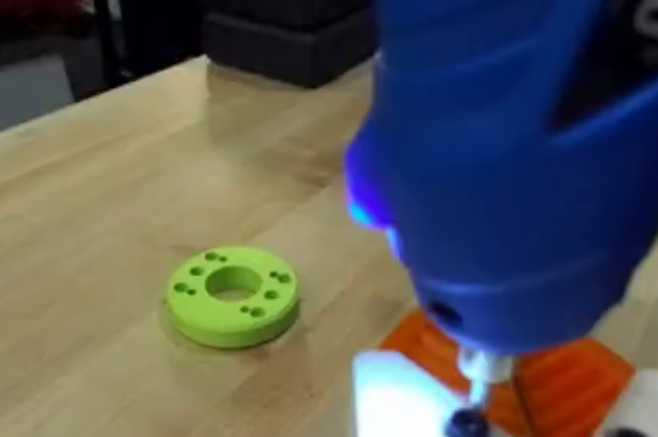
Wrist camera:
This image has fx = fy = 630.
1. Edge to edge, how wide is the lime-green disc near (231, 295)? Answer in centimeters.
About 8.6 cm.
